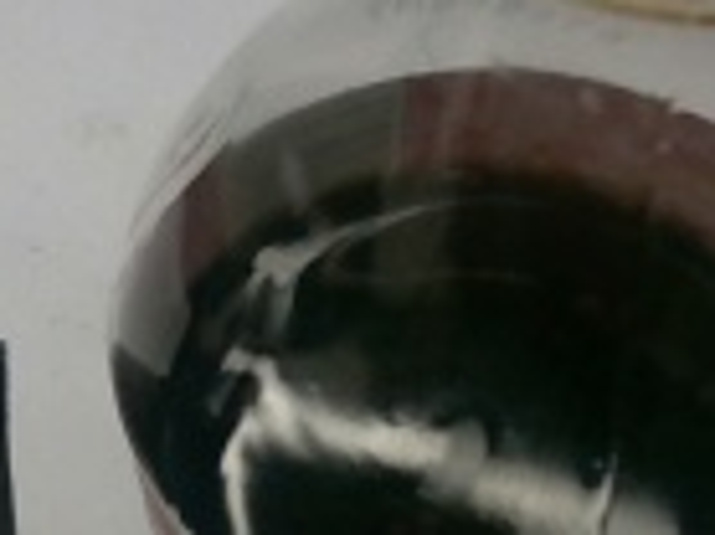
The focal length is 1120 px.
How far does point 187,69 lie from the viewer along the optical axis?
24.7 cm

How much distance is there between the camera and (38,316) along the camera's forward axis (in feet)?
0.666

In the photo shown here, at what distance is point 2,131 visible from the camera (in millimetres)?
234

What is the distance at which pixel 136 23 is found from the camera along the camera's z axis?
0.257 metres

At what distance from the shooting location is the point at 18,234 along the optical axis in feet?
0.707

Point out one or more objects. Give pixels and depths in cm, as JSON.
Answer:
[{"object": "small cola bottle", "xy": [527, 486], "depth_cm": 7.1}]

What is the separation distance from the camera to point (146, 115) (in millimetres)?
238

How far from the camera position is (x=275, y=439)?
2.89 inches

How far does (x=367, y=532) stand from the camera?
7.3 cm
